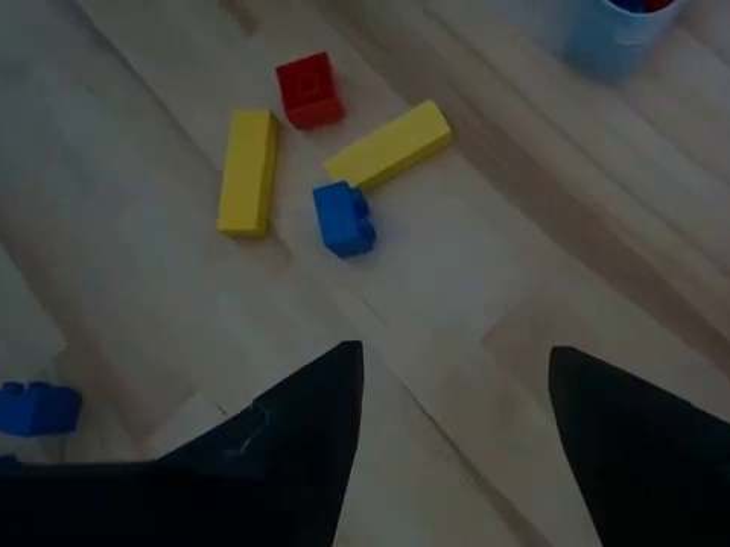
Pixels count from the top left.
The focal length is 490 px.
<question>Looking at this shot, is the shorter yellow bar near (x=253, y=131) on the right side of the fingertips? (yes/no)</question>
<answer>No.</answer>
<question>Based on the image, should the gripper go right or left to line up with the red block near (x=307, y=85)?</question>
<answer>Left.</answer>
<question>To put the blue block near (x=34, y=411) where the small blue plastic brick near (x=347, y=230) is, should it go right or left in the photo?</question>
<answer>Right.</answer>
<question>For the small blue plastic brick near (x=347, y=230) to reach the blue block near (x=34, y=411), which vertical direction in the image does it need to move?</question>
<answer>Down.</answer>
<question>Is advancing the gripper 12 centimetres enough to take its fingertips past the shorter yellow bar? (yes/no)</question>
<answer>No.</answer>
